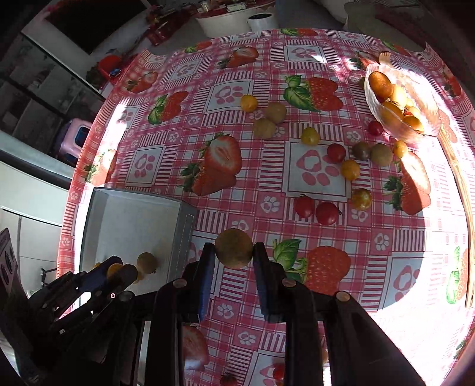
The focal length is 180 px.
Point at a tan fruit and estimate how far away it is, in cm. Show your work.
Position in the image: (233, 244)
Edges: (231, 228), (237, 268)
Size in the image = √((237 − 231)² + (268 − 228)²) = 40 px
Real size ≈ 2.7 cm
Distance = focal length × real size ÷ size in the image = 180 × 2.7 ÷ 40 = 12.2 cm
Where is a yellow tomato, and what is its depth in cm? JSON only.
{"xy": [309, 137], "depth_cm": 17.7}
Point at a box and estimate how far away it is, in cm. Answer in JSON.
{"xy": [126, 223], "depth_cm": 24.5}
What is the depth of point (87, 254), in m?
0.240
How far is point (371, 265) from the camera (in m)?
0.138
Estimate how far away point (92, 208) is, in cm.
25.0
